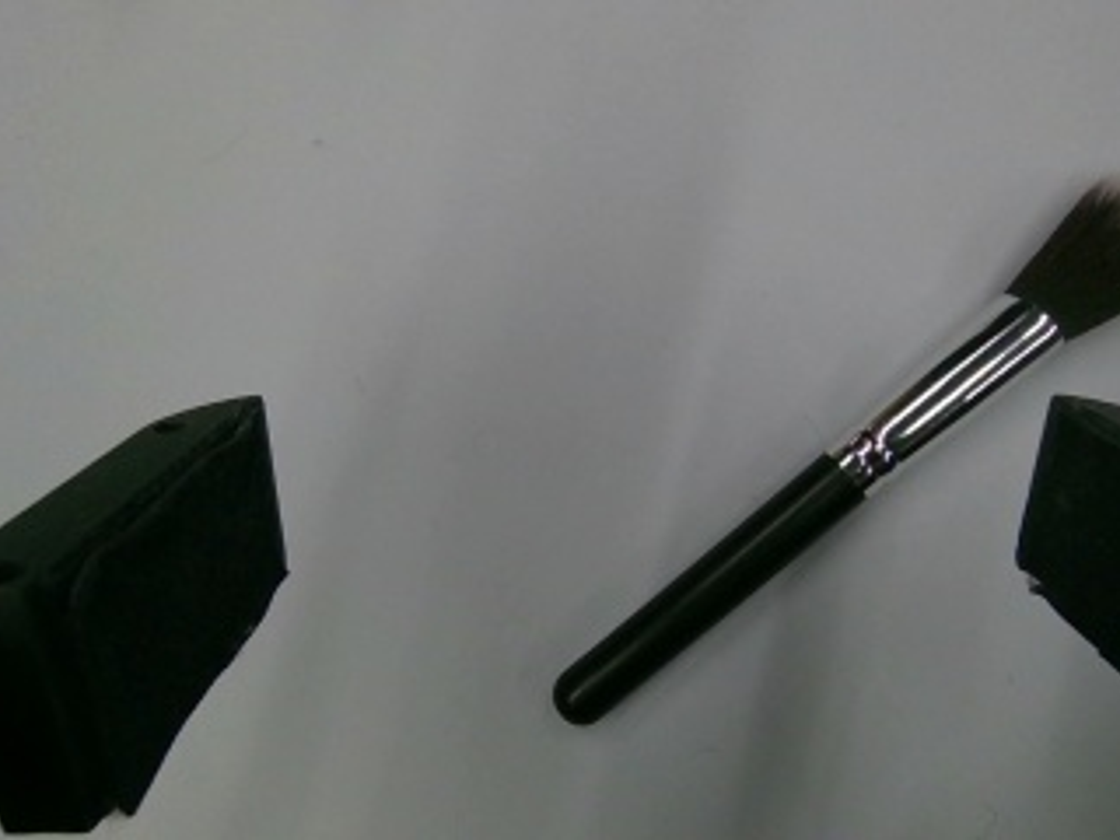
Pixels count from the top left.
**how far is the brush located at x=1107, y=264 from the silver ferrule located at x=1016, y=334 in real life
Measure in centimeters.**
2.2 centimeters

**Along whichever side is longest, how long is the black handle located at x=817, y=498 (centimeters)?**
7.3 centimeters

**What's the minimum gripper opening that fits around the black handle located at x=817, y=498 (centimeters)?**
1.1 centimeters

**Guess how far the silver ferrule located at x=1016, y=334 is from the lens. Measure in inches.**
5.7 inches

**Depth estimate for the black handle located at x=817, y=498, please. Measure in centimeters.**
14.7 centimeters

